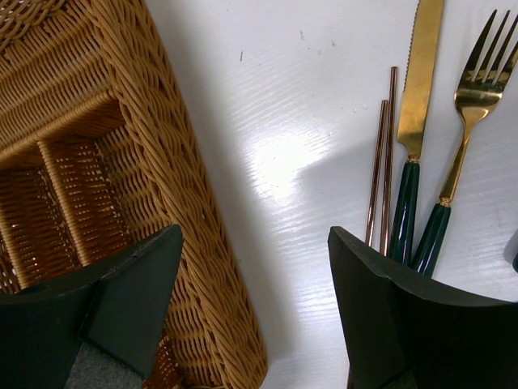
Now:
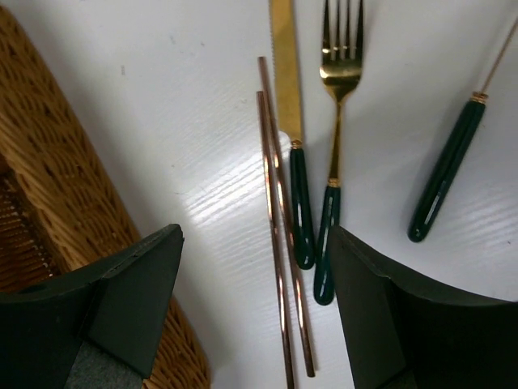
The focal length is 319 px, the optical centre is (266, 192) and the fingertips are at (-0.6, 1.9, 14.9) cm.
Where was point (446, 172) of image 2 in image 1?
out of view
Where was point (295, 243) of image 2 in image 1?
[390, 254]
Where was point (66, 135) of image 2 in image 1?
[174, 111]
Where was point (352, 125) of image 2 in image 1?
[479, 146]
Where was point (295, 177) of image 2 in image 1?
[404, 190]
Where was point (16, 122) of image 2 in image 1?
[140, 91]
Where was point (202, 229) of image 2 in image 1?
[289, 223]
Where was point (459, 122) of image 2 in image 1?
out of view
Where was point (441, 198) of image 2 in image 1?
out of view
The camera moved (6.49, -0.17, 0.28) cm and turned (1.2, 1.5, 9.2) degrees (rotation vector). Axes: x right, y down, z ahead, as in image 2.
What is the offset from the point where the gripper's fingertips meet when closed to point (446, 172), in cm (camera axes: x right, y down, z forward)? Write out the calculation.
Match in image 1: out of view, so can't triangulate
Depth by eye ≈ 17.3 cm
Right of the camera = (x - centre x) · depth / focal length = (446 - 266) · 17.3 / 319 = 9.8 cm
Down from the camera = (y - centre y) · depth / focal length = (172 - 192) · 17.3 / 319 = -1.1 cm
From the fingertips = (right, down, depth) - fingertips = (9.8, -1.1, 17.3) - (-0.6, 1.9, 14.9) = (10.4, -3.0, 2.4) cm
Would the fingertips close on that exact spot? no
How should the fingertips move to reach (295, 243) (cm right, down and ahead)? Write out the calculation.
Match in image 1: (390, 254)
Lens distortion: small
Without the rotation = (390, 254) rotated by (-1.2, -1.5, -9.2) degrees = (390, 240)
Parallax in x = 390 - 295 = 95 px
Pixels from centre = 390 - 266 = 124 px
Depth = (focal length · move right - pixels from centre · move ahead) / parallax = (319 · 6.49 - 124 · 0.28) / 95 = (2070.31 - 34.72) / 95 = 2035.59 / 95 = 21.4 cm
Right of the camera = (x - centre x) · depth / focal length = (295 - 266) · 21.4 / 319 = 1.9 cm
Down from the camera = (y - centre y) · depth / focal length = (243 - 192) · 21.4 / 319 = 3.4 cm
From the fingertips = (right, down, depth) - fingertips = (1.9, 3.4, 21.4) - (-0.6, 1.9, 14.9) = (2.5, 1.5, 6.5) cm
Would the fingertips close on that exact spot? no
